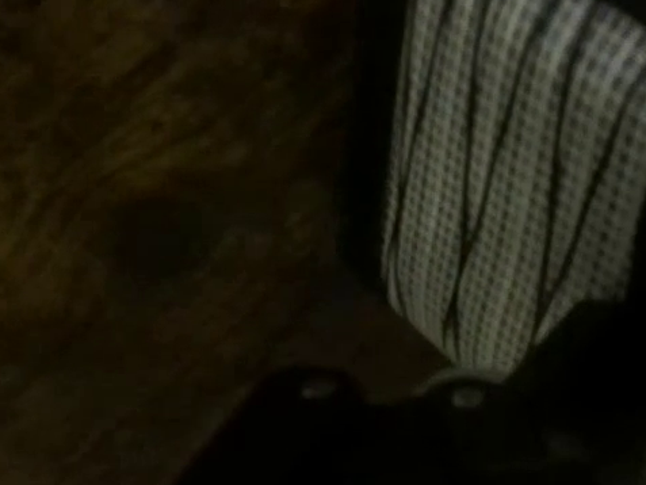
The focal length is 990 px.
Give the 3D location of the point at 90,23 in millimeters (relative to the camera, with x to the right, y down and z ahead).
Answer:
(-44, -42, 199)

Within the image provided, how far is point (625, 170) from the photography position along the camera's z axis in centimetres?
14.8

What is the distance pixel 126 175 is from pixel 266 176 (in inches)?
1.19

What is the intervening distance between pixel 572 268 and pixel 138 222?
105 mm

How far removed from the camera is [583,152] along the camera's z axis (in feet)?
0.504

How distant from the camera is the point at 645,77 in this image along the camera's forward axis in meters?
0.141

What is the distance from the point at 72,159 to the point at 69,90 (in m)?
0.016

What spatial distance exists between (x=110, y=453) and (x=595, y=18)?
0.597ft

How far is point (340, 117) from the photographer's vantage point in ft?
0.735

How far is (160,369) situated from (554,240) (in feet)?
0.414

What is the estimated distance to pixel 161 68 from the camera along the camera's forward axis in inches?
8.17

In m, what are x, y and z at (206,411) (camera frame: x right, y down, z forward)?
(-0.030, 0.045, 0.270)

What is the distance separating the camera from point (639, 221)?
149 millimetres

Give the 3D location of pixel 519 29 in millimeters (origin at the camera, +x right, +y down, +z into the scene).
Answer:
(31, -34, 155)

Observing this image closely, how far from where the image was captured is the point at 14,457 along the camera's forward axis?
26.4 centimetres

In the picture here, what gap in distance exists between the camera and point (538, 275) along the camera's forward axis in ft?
0.562

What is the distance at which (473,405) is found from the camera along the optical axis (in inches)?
4.73

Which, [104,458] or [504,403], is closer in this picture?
[504,403]
